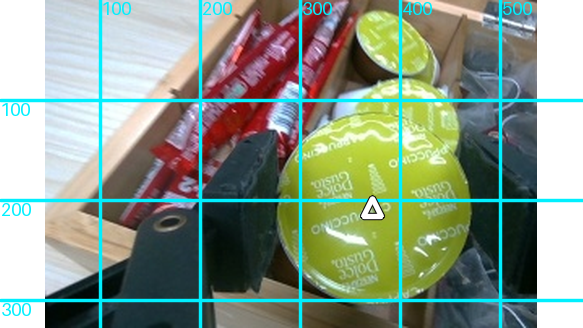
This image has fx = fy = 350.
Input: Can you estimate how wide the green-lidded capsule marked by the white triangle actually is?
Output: 4.5 cm
